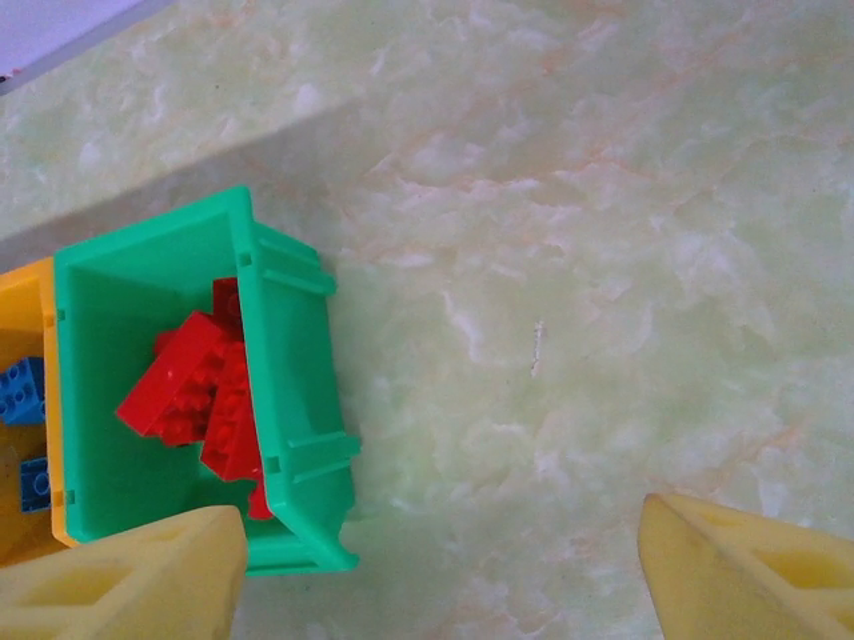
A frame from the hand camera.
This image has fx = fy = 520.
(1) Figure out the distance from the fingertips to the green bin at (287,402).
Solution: 5.8 in
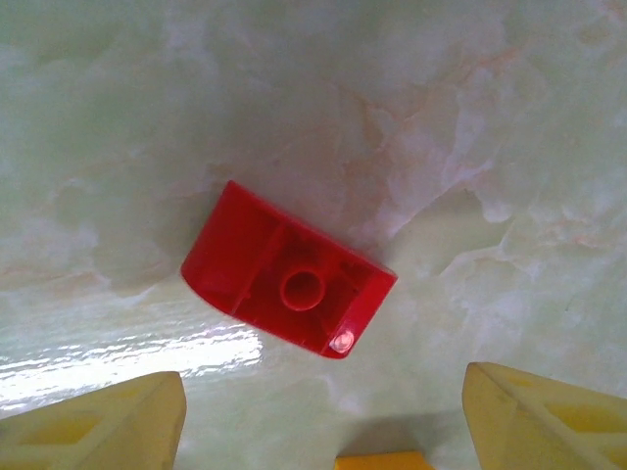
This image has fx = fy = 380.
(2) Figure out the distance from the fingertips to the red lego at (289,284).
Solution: 1.2 in
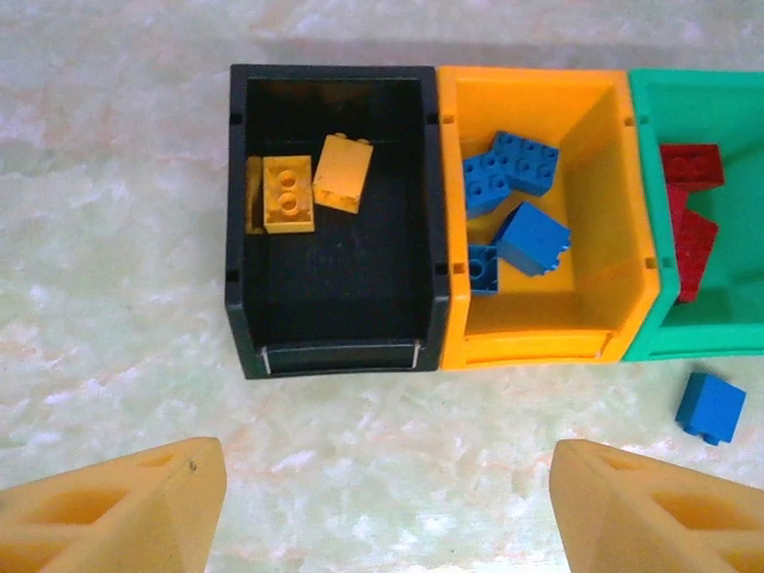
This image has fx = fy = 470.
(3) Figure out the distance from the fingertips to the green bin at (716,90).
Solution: 13.1 in
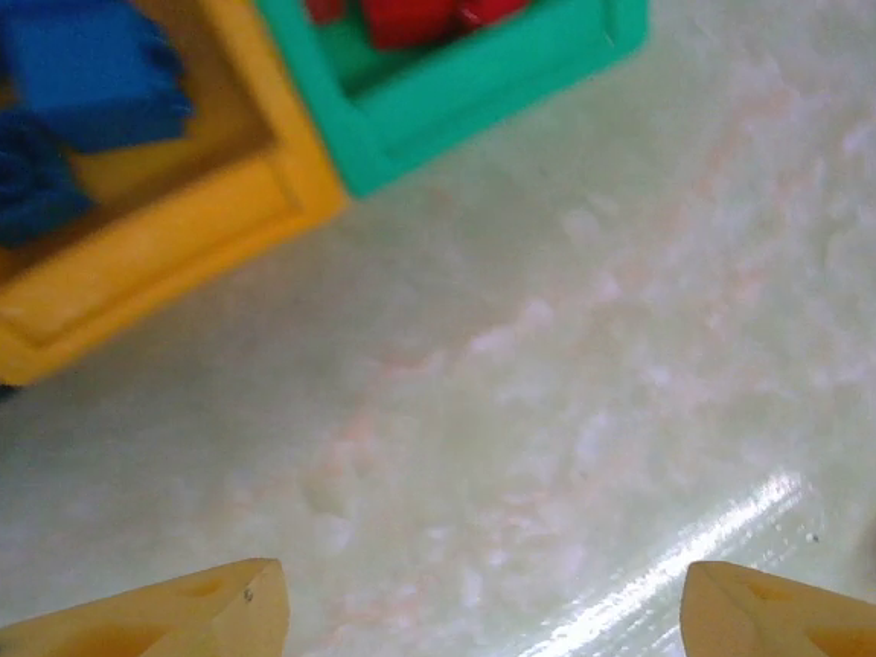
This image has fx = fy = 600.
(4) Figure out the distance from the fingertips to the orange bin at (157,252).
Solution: 5.7 in
